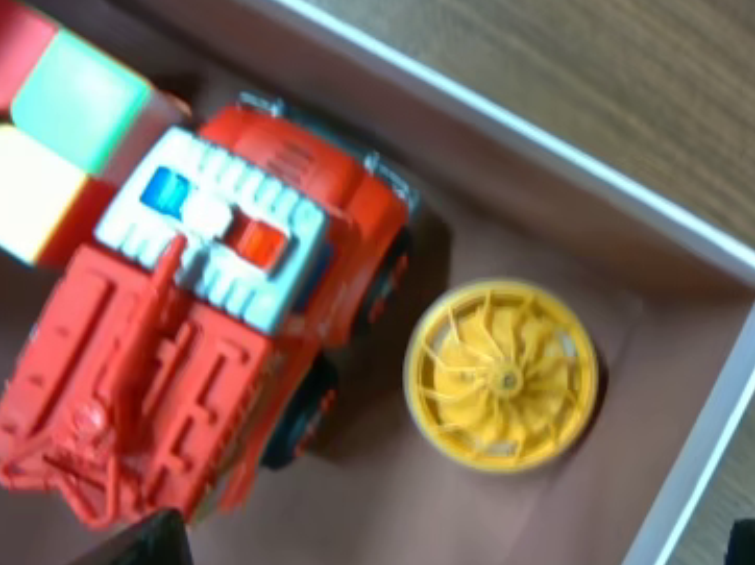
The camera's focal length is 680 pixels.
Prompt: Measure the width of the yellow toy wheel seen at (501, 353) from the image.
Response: approximately 5.0 cm

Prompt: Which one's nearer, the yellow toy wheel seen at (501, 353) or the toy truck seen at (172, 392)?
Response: the toy truck

